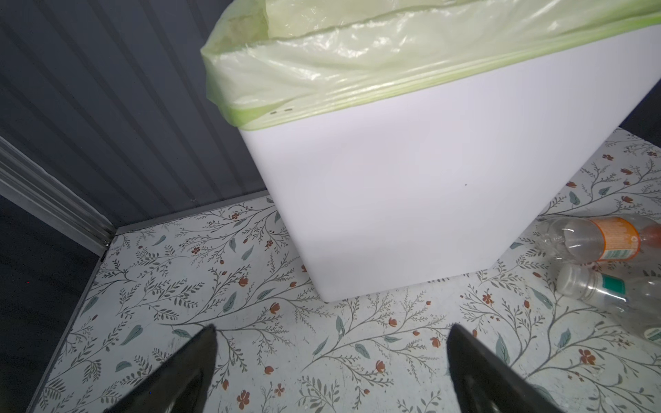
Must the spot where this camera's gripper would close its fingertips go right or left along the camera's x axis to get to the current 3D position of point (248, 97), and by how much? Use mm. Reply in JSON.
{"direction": "left", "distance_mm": 41}

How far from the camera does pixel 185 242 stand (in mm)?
453

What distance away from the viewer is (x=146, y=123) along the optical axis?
397 mm

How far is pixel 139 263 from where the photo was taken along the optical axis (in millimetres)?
435

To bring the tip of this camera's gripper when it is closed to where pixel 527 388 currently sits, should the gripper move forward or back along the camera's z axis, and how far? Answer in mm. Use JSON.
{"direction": "back", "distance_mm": 31}

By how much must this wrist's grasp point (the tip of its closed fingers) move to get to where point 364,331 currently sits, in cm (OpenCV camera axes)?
(4.7, 10.8, 22.3)

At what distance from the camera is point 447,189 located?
19.3cm

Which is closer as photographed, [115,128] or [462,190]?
[462,190]

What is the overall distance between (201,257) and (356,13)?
429 mm

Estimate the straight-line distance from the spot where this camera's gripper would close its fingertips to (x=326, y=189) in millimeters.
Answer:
101

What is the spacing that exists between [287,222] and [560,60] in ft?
0.65

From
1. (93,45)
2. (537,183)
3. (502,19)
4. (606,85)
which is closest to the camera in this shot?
(502,19)

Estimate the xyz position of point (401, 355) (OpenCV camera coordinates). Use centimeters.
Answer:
(9.0, 17.6, 29.5)

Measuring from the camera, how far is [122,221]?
0.53 metres

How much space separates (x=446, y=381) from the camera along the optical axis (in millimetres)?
273

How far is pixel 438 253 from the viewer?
27.8 cm

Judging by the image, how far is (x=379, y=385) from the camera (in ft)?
0.91

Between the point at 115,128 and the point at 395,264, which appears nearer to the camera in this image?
the point at 395,264

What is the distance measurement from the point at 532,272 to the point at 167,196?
0.68 metres

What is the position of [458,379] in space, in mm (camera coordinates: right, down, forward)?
(47, 60, 86)

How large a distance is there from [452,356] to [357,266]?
0.18 m

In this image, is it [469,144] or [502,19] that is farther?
[469,144]

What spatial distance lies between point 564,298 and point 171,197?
70.8cm

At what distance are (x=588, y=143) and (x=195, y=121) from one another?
508mm

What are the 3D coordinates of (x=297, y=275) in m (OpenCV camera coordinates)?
(-0.054, 0.106, 0.383)

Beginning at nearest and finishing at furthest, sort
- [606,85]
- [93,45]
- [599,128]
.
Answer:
[606,85]
[599,128]
[93,45]

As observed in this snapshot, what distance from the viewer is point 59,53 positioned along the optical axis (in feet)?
1.02
